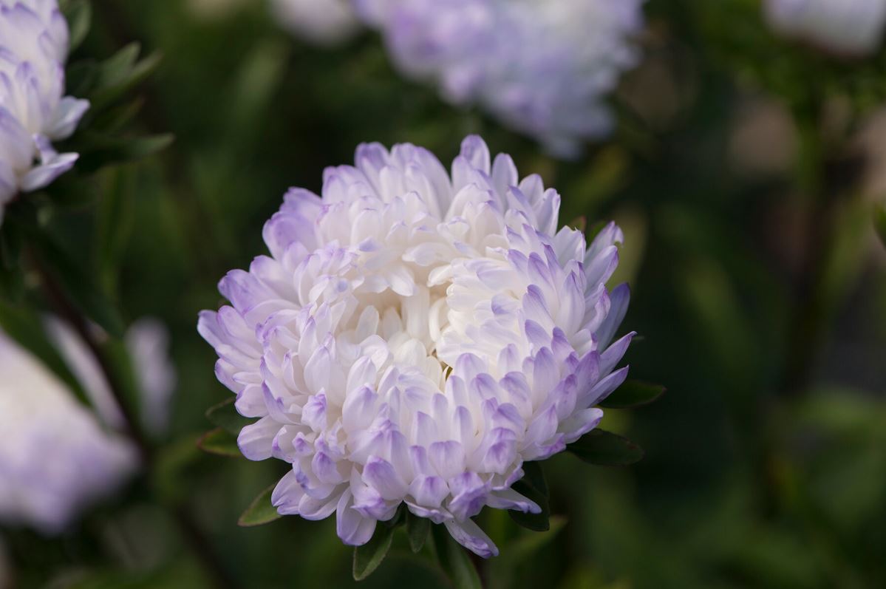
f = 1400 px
1. Check whether the width of the layered petal rosette seen at <418, 338> is under 6.4cm.
nope
2. depth from camera for the layered petal rosette seen at <418, 338>
The layered petal rosette seen at <418, 338> sits 29.2cm from the camera.
